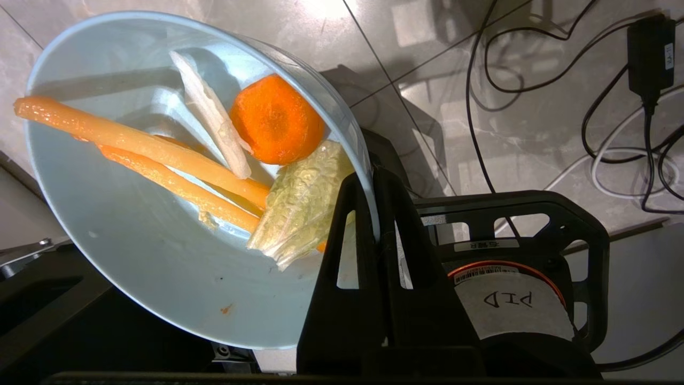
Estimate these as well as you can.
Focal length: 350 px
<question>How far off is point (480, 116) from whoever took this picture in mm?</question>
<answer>668</answer>
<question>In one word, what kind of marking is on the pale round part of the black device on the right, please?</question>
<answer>Handwriting</answer>
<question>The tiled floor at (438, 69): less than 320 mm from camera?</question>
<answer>nope</answer>
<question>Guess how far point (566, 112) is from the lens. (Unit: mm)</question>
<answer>637</answer>
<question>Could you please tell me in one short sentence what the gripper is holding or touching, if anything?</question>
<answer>The gripper's black fingers are at the rim of a light blue container.</answer>
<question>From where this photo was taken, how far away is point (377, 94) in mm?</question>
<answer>677</answer>
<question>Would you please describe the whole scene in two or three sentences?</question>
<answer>A black robotic gripper is at the edge of a light blue, round container with orange and pale food-like pieces inside, including long orange strips and a leafy, pale green piece. Behind it is a grey tiled floor with black and white cables lying across it. Other dark equipment is partly visible around the edges.</answer>
